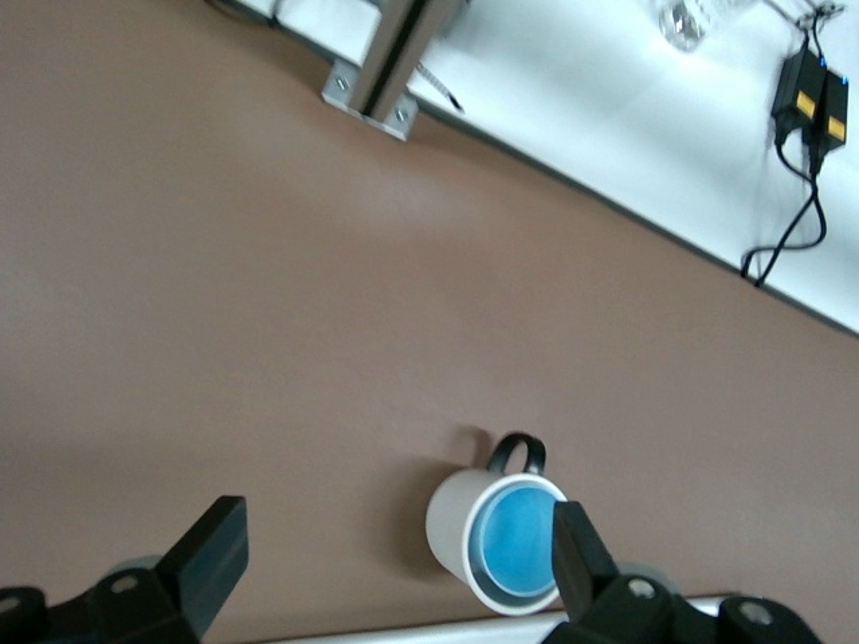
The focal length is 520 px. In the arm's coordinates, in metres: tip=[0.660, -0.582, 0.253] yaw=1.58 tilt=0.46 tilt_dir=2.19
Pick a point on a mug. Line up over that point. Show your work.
Mug: pixel (514, 533)
Spot straight below the gripper: (296, 462)
Gap right in the image ≈ 0.162 m
Gap up in the image ≈ -0.058 m
Image right, in the arm's axes = (cos(yaw), sin(yaw)) = (cos(1.58), sin(1.58)) = (-0.009, 1.000)
Image up, in the arm's axes = (-sin(yaw), cos(yaw)) = (-1.000, -0.009)
Move = gap right × image right + gap up × image up = 0.162 × (-0.009, 1.000) + (-0.058) × (-1.000, -0.009) = (0.057, 0.163) m
Goal = tip + move = (0.660, -0.582) + (0.057, 0.163) = (0.717, -0.419) m
Distance to move = √(0.057² + 0.163²) = 0.173 m
Lined up already (within 0.02 m)? 0.173 ≥ 0.02, so no
